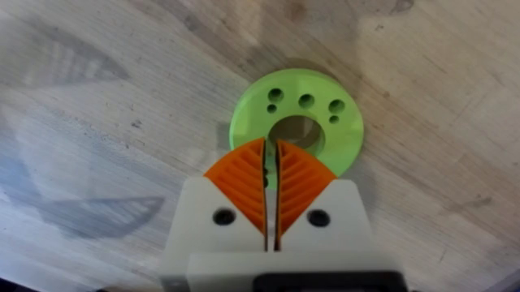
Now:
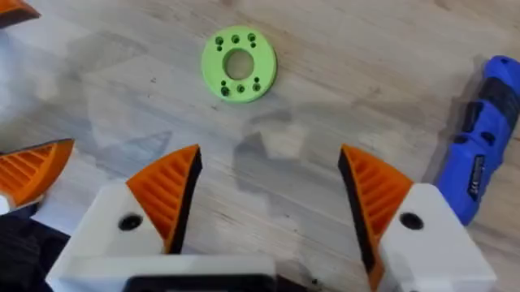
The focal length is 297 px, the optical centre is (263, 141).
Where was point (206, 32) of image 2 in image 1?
[246, 63]
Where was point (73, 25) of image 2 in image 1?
out of view
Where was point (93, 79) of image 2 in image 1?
[21, 103]
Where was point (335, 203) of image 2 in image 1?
out of view
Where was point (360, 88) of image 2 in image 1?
[463, 193]
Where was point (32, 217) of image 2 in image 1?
out of view
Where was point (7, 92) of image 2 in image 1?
out of view
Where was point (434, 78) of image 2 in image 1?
out of view
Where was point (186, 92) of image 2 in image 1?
[194, 151]
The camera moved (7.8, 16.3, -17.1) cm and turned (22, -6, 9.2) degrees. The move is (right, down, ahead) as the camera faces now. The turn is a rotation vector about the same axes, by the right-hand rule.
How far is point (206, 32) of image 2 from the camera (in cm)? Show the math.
Same point in image 1: (246, 63)
Lens distortion: small
Without the rotation = (246, 63) rotated by (-22, 6, -9.2) degrees = (275, 180)
Parallax in y = 180 - 32 = 148 px
Pixels from centre = 180 - 141 = 39 px
Depth = (focal length * move down - pixels from centre * move ahead) / parallax = (297 * 16.3 - 39 * (-17.1)) / 148 = (4841.1 - (-666.9)) / 148 = 5508 / 148 = 37.2 cm
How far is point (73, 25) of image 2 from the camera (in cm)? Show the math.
Same point in image 1: out of view, so can't triangulate
Depth by eye: about 38.1 cm
